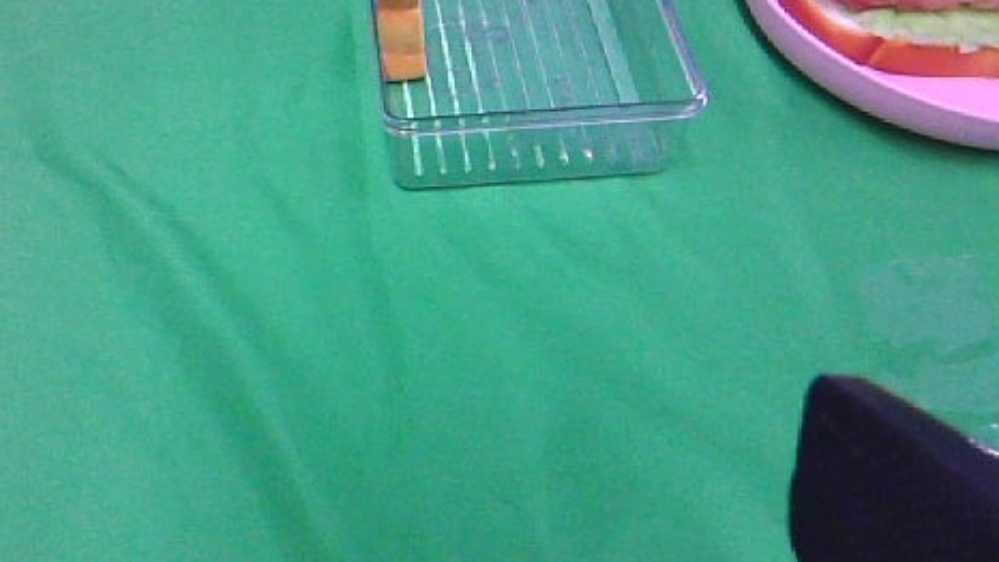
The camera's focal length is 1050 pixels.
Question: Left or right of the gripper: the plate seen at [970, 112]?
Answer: Going by the photo, right.

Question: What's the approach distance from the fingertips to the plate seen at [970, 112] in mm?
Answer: The plate seen at [970, 112]: 318 millimetres.

